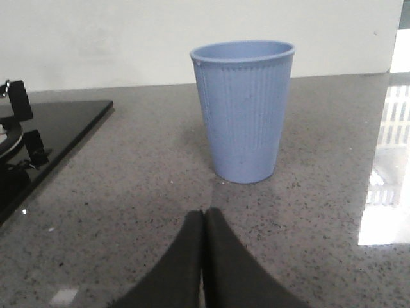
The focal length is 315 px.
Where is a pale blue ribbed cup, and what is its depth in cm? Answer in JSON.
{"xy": [243, 113], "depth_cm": 23.5}
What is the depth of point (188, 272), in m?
0.069
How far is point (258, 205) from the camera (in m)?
0.246
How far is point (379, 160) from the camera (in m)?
0.297
